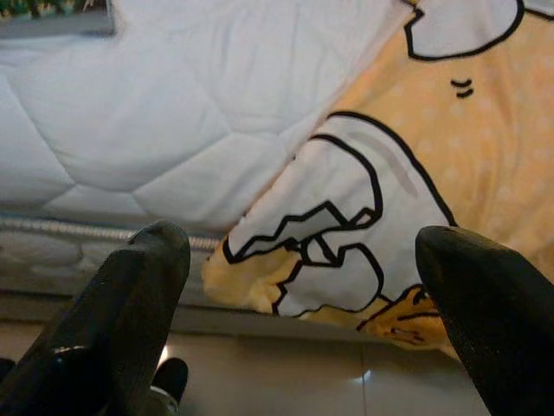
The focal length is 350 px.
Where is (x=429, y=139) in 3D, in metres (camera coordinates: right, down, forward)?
(0.127, -0.054, 0.285)

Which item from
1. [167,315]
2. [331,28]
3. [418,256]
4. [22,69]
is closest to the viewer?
[167,315]

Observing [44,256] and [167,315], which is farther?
[44,256]

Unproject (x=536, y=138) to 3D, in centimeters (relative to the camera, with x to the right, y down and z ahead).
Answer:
(21.7, -5.6, 28.9)

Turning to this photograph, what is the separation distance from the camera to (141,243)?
0.083 meters

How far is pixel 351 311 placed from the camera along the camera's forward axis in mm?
363

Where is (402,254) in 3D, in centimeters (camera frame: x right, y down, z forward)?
(11.3, 4.2, 30.9)

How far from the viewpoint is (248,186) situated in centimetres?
28.0

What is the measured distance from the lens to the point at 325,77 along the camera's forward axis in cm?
29.6

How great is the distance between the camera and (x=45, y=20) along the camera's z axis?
0.256 meters

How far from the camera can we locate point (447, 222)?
0.295m

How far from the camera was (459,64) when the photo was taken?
29.7 centimetres

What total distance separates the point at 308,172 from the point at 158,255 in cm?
20.8

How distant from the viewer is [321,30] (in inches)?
12.27

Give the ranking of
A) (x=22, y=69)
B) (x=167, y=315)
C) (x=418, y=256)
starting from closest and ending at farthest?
(x=167, y=315) → (x=418, y=256) → (x=22, y=69)

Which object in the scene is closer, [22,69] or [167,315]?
[167,315]

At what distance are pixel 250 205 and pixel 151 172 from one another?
80mm

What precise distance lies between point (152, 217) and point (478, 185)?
0.271 meters

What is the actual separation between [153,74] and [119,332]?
0.819 feet

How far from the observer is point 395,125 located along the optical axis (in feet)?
0.929

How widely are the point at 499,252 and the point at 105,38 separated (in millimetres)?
293

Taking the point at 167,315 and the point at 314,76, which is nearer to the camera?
the point at 167,315

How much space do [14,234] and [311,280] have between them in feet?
0.887
